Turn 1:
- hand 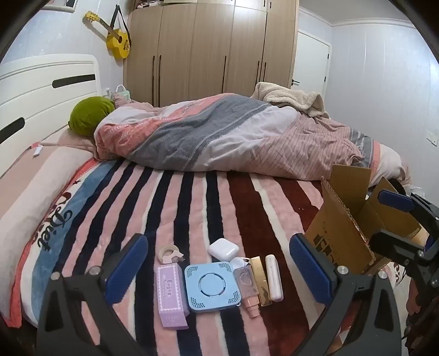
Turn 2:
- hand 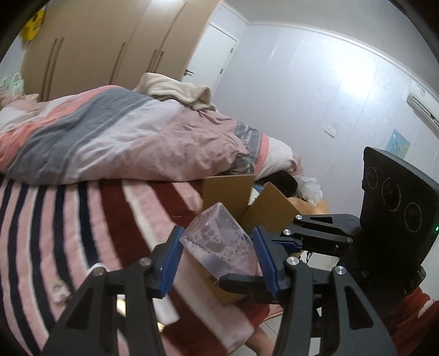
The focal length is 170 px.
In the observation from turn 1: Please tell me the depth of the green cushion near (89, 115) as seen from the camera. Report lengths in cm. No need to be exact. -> 48 centimeters, roughly.
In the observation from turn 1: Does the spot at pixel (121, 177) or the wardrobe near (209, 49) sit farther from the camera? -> The wardrobe near (209, 49), it's more distant.
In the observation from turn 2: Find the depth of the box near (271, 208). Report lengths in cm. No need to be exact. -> I'd say 34 centimeters.
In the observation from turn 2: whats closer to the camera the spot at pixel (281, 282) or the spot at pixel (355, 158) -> Looks like the spot at pixel (281, 282).
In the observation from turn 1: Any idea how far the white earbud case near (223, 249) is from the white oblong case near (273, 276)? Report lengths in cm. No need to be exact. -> I'd say 10 centimeters.
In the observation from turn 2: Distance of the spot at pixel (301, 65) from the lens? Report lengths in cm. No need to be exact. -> About 165 centimeters.
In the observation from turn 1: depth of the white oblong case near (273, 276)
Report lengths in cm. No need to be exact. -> Somewhere near 23 centimeters.
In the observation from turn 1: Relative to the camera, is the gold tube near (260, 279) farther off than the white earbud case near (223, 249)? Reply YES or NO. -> NO
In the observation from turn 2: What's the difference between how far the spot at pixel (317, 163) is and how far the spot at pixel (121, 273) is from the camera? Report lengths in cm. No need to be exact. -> About 171 centimeters further away.
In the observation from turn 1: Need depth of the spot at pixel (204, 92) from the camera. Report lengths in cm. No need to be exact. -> Its depth is about 177 centimeters.
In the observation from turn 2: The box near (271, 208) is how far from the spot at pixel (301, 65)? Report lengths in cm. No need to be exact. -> I get 237 centimeters.
